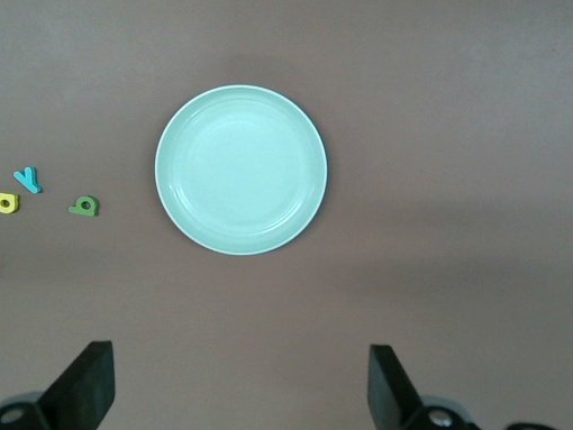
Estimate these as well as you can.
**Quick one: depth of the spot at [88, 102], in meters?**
0.504 m

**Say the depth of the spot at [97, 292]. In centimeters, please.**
56.1 cm

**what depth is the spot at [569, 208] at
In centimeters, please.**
54.5 cm

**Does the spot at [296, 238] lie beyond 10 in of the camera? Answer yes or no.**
yes

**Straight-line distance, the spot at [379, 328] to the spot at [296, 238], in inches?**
6.5 in

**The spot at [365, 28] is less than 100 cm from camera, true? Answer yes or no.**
yes

